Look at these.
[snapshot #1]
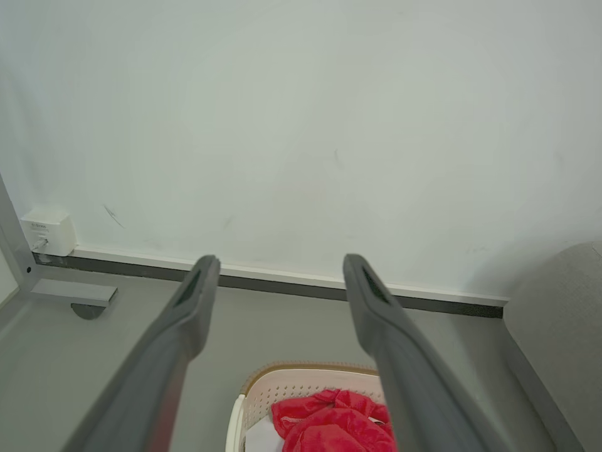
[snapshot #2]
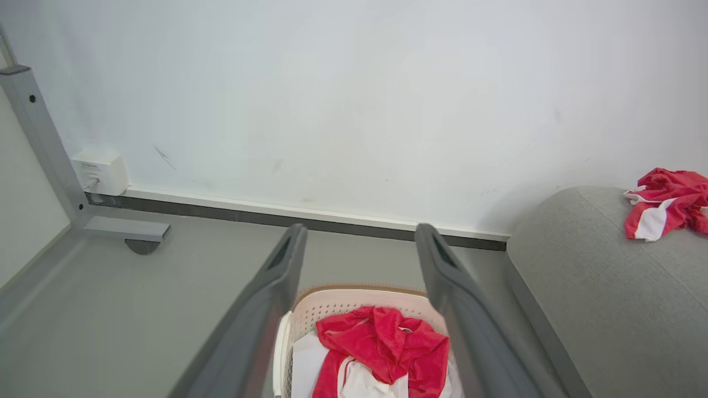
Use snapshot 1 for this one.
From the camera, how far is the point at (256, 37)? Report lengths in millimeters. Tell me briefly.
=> Along the camera's viewing axis, the point at (256, 37) is 502 mm out.
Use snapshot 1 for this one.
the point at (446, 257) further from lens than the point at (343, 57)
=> Yes
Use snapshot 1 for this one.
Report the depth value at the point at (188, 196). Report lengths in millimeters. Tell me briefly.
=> From where the picture was taken, the point at (188, 196) is about 645 mm away.
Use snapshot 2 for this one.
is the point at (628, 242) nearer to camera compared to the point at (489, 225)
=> Yes
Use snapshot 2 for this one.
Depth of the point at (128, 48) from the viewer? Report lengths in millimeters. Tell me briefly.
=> The point at (128, 48) is at a depth of 498 mm.
